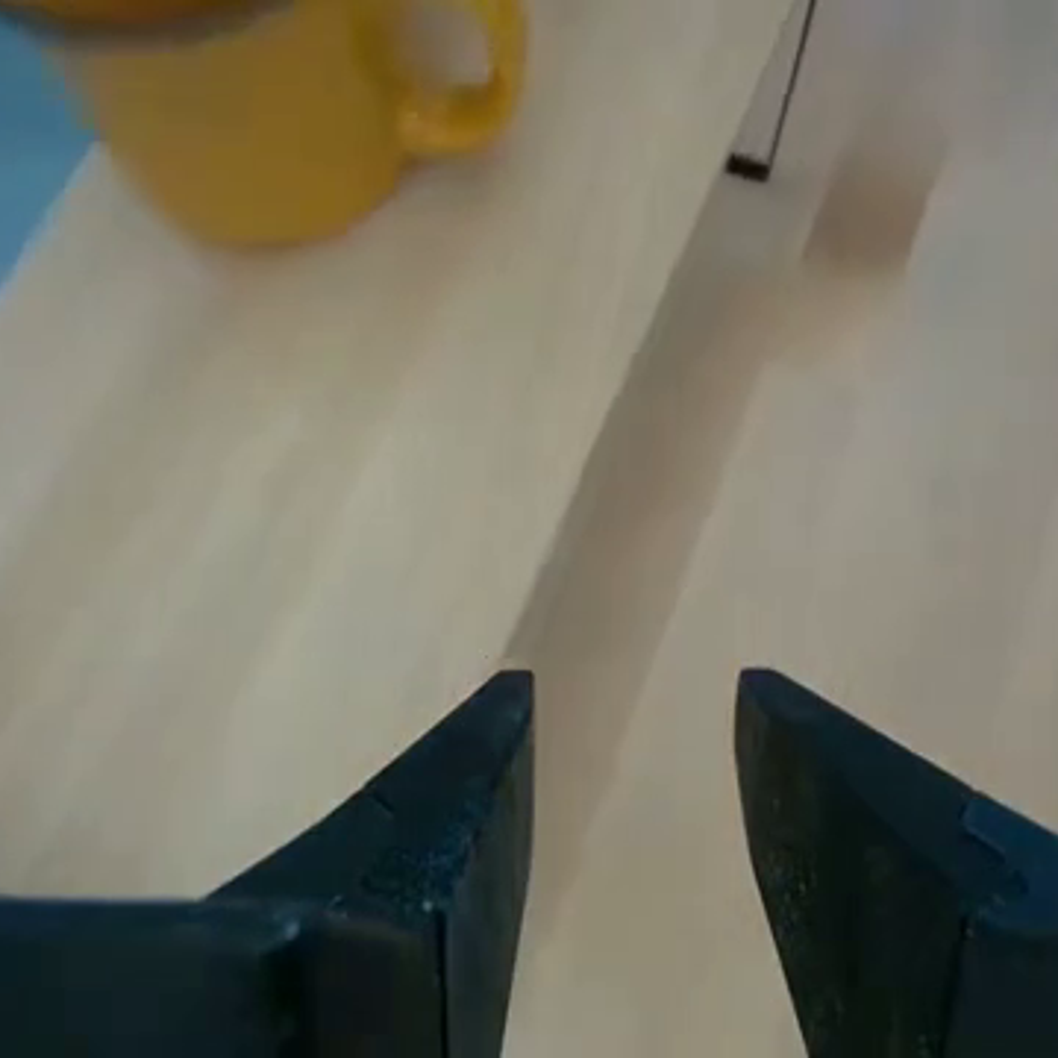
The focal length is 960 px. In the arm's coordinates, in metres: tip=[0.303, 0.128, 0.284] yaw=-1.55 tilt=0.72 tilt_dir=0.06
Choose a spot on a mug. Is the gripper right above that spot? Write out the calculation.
Mug: pixel (263, 107)
Going straight down, the gripper lands at: (597, 847)
Offset right in the image ≈ -0.085 m
Offset up in the image ≈ 0.173 m
Image right, in the arm's axes = (cos(yaw), sin(yaw)) = (cos(-1.55), sin(-1.55)) = (0.021, -1.000)
Image up, in the arm's axes = (-sin(yaw), cos(yaw)) = (1.000, 0.021)
Move = offset right × image right + offset up × image up = -0.085 × (0.021, -1.000) + 0.173 × (1.000, 0.021) = (0.171, 0.089) m
Target = tip + move = (0.303, 0.128) + (0.171, 0.089) = (0.474, 0.217) m
Length of the move = √(0.171² + 0.089²) = 0.193 m
Lined up (within 0.02 m)? 0.193 ≥ 0.02, so no
